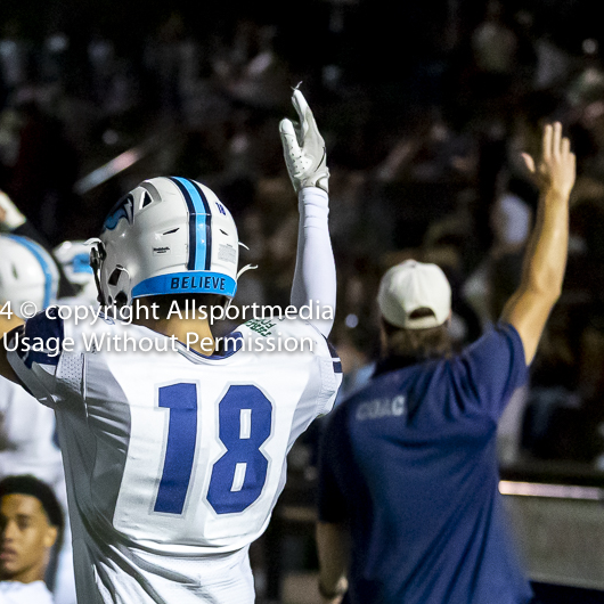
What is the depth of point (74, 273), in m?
8.844
